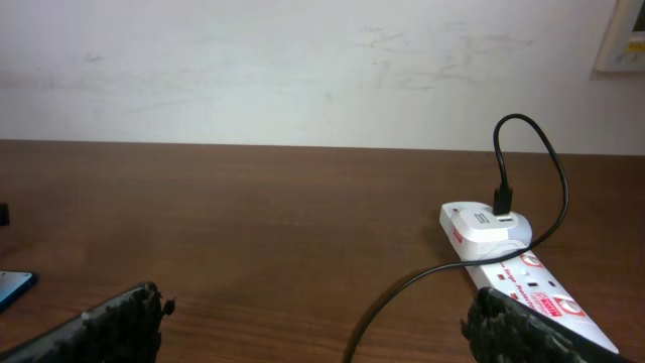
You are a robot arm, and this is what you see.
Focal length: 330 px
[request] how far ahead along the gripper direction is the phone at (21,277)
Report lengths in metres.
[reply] 0.194 metres.
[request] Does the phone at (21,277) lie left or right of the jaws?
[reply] Left.
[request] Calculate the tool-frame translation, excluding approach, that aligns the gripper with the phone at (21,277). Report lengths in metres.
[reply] Left by 0.316 metres / down by 0.164 metres.
